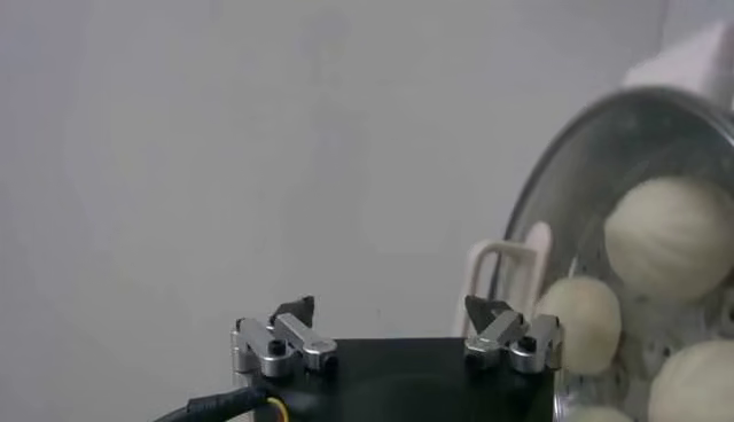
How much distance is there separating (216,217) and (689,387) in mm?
561

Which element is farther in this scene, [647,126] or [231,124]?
[231,124]

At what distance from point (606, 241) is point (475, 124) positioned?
0.354m

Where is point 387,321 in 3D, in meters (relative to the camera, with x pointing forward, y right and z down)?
(0.556, 0.024, 0.158)

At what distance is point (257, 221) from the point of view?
0.570 metres

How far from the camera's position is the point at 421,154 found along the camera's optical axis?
1.847 feet

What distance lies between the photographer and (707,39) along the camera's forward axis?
20.7 centimetres

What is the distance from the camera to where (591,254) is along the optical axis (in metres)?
0.332

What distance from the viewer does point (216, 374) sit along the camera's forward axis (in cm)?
56.7

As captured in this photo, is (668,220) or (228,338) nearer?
(668,220)

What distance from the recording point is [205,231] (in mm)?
575

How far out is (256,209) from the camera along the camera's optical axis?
22.47 inches

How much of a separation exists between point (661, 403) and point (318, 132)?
496 mm

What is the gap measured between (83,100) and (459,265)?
64.0 centimetres

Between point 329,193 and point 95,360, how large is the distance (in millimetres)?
447

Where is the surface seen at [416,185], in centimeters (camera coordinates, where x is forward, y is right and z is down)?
(56.1, 6.9, -4.4)

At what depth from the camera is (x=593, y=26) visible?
57.9cm

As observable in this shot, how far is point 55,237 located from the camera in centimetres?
58.8

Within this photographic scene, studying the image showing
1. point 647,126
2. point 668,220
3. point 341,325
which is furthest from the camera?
point 341,325

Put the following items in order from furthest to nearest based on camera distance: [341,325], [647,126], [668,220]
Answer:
[341,325] → [647,126] → [668,220]

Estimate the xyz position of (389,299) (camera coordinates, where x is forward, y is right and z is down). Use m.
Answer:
(0.557, 0.028, 0.126)

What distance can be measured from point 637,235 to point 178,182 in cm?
58.2

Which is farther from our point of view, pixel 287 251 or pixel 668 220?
pixel 287 251
